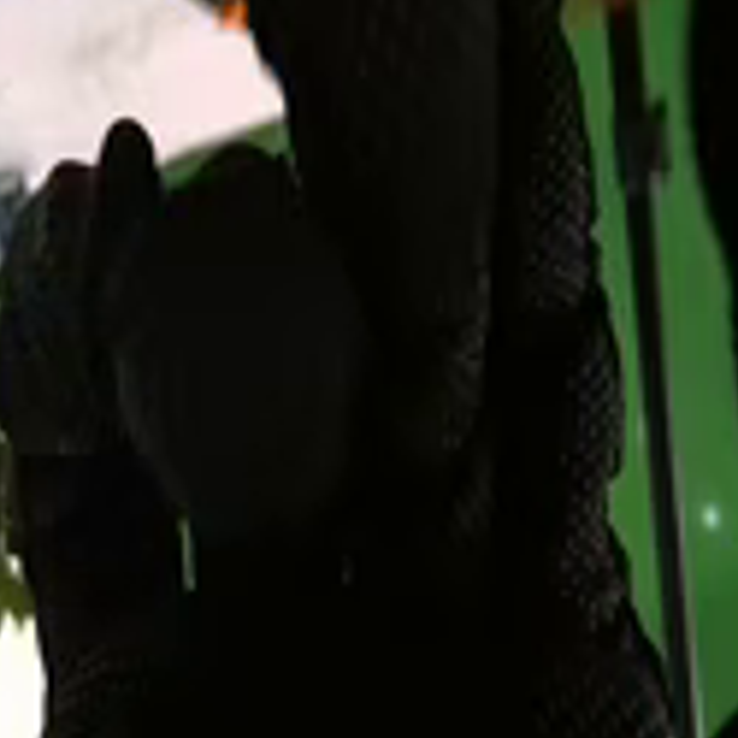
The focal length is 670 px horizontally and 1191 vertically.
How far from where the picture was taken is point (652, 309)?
0.46 meters

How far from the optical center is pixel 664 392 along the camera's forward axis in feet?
1.53

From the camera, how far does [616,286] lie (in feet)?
4.22

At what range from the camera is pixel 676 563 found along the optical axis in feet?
1.56
